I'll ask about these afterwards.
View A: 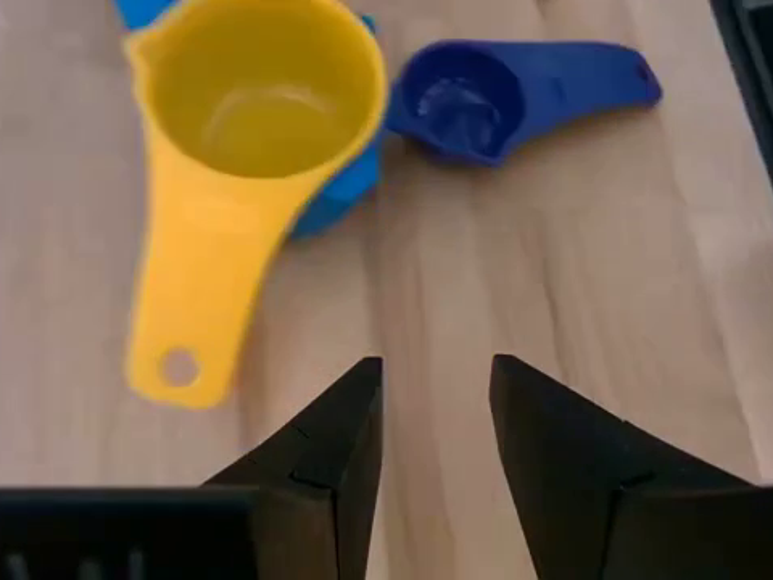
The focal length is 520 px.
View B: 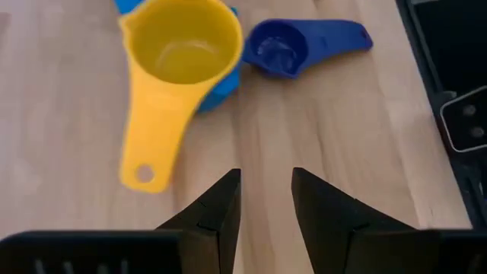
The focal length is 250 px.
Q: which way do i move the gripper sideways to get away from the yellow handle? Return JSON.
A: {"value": "right"}
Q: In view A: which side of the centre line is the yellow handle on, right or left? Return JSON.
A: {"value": "left"}
